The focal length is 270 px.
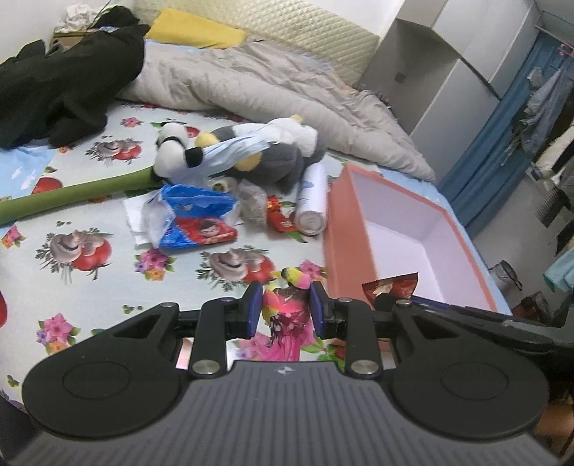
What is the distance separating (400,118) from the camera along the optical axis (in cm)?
203.6

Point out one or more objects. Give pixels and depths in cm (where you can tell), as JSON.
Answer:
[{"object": "box", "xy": [337, 229], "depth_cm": 48.0}, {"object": "panda plush", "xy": [170, 147], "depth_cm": 37.8}, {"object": "grey quilt", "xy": [269, 82]}, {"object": "white can", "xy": [312, 204], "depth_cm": 49.9}, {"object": "blue plastic bag", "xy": [193, 212], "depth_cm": 38.3}, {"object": "grey penguin plush", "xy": [276, 161], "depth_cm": 47.3}]

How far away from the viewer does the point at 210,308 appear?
9.6 cm

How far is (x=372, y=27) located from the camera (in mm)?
1652

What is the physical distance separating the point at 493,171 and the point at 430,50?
1190 millimetres

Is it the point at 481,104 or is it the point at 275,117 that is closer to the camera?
the point at 275,117

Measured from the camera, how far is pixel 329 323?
101mm

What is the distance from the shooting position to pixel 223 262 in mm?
393

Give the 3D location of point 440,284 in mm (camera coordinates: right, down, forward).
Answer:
(364, 140, 550)

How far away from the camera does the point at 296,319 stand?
132mm

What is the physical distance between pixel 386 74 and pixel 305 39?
2.562ft

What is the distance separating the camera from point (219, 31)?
4.551 feet

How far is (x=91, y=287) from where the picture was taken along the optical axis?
271 mm

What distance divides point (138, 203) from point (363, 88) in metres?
2.16

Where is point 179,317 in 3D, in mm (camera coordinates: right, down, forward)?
(-40, 35, 91)

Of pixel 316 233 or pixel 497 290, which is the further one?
pixel 497 290

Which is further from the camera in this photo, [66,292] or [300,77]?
[300,77]

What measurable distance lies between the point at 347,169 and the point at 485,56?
6.748 feet
